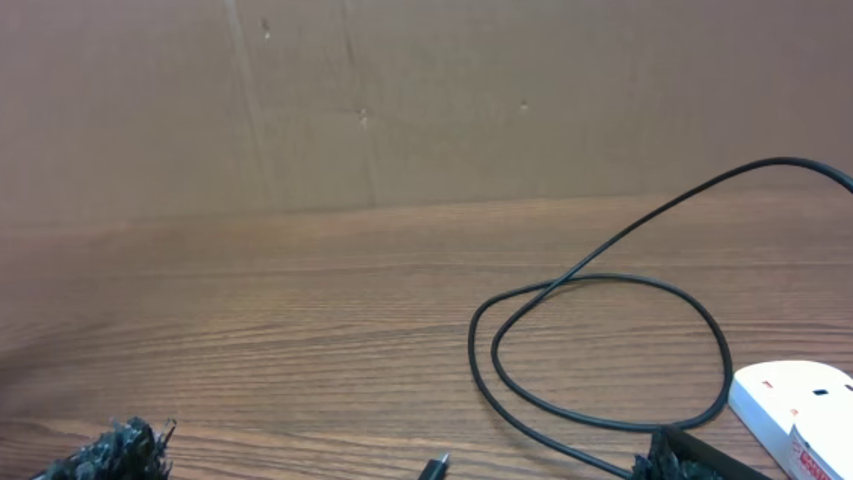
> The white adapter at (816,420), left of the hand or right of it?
right
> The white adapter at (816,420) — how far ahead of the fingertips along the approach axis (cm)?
12.3 centimetres
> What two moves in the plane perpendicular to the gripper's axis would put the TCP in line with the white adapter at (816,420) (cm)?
right by 20.6 centimetres; down by 10.1 centimetres
